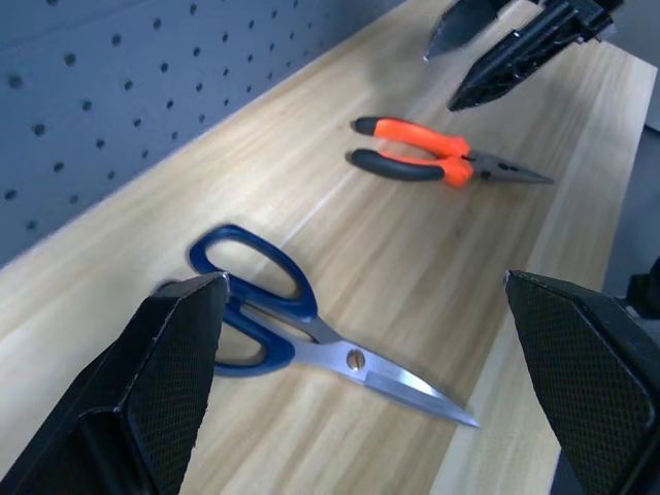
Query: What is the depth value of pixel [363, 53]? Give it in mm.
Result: 378mm
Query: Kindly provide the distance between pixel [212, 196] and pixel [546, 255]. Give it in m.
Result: 0.231m
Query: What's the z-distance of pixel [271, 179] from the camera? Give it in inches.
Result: 10.8in
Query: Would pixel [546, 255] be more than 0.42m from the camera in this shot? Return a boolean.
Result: false
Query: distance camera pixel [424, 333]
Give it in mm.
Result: 234mm
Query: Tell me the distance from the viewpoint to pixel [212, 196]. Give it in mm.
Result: 257mm
